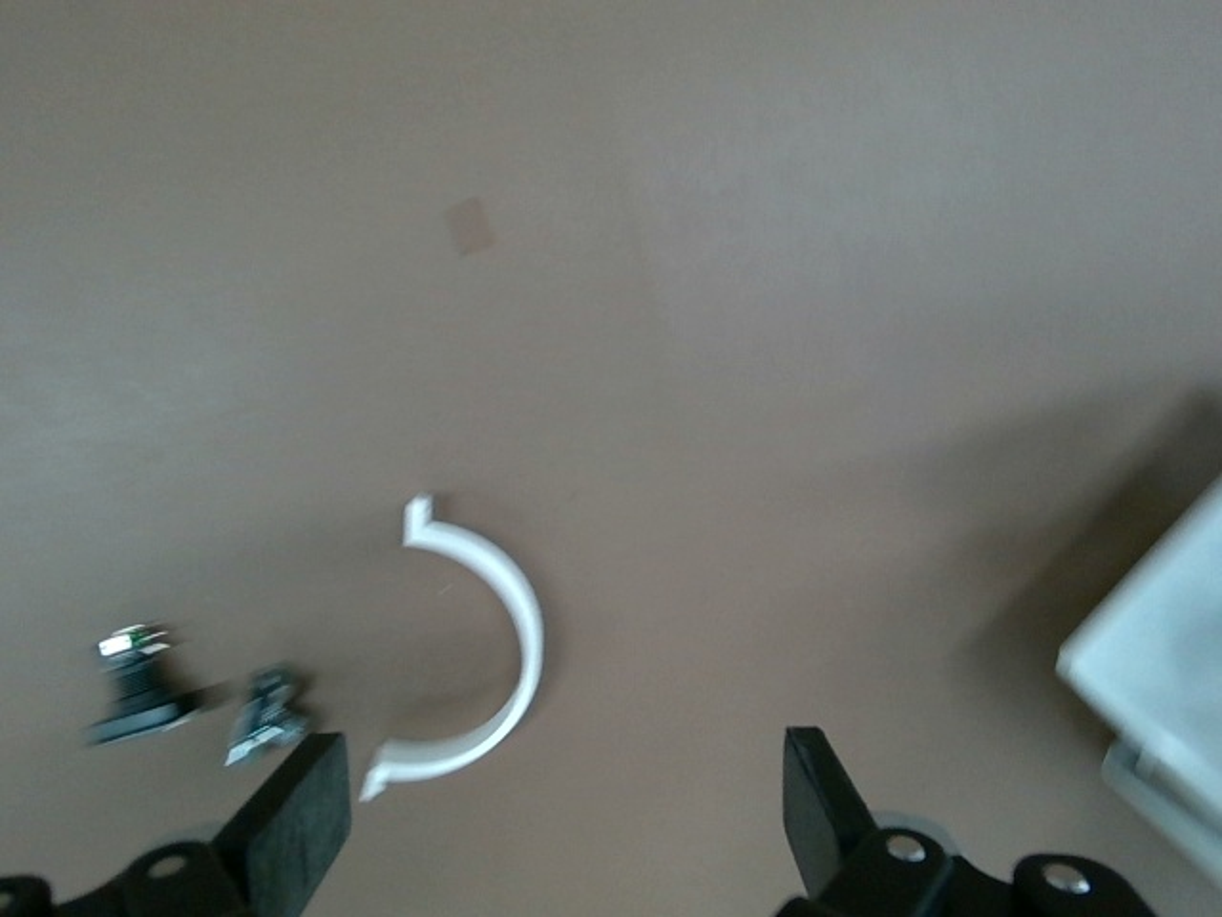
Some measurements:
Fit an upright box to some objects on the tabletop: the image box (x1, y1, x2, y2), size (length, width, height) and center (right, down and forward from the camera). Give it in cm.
1. small black metal part: [88, 625, 200, 745]; [6.5, 6.3, 2.1]; [-29.7, 13.9, 46.0] cm
2. white curved plastic handle: [361, 495, 544, 800]; [19.6, 9.9, 1.5]; [-9.5, 12.9, 47.5] cm

